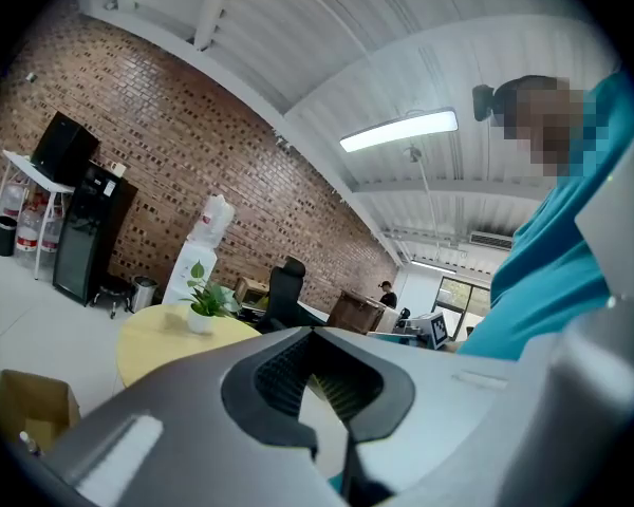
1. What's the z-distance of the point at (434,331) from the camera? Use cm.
about 26.1 cm
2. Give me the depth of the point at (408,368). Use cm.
about 5.5 cm
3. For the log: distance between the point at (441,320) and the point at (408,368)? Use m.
about 0.328 m
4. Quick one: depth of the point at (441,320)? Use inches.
about 10.9 in
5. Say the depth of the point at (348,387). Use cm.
about 7.0 cm
